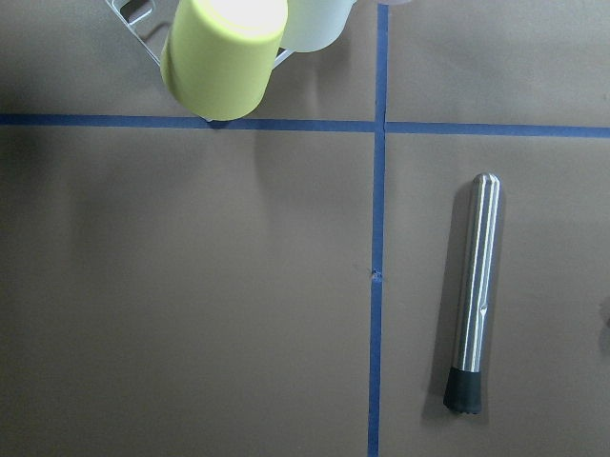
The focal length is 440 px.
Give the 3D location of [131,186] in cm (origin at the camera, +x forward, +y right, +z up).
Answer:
(39.2, -15.4, 4.0)

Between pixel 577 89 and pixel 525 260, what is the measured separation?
161 millimetres

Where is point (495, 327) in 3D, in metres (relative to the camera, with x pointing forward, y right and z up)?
(0.402, 0.172, -0.088)

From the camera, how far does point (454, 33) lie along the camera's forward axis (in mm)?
396

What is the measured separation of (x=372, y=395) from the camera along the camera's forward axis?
40.0 cm

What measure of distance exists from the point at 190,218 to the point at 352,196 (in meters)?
0.146

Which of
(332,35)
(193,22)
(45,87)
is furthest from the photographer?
(45,87)

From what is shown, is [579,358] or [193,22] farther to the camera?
[579,358]

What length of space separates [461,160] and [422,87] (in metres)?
0.074

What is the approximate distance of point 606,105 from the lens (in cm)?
40.0

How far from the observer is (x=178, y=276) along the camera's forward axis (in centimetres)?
39.4

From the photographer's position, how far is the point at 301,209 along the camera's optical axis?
396 millimetres

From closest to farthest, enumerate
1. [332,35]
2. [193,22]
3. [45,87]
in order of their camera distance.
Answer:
[193,22], [332,35], [45,87]

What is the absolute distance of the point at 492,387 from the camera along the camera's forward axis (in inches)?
15.85

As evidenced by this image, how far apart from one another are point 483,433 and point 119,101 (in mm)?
443

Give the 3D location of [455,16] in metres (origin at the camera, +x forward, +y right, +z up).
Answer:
(0.396, 0.134, 0.192)

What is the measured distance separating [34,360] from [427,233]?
36.8cm

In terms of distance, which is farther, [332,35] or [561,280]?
[561,280]

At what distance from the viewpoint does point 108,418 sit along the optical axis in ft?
1.295

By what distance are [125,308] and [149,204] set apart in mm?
95

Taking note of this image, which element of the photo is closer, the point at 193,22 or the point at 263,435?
the point at 193,22

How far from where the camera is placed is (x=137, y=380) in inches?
15.54

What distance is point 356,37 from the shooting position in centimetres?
39.5
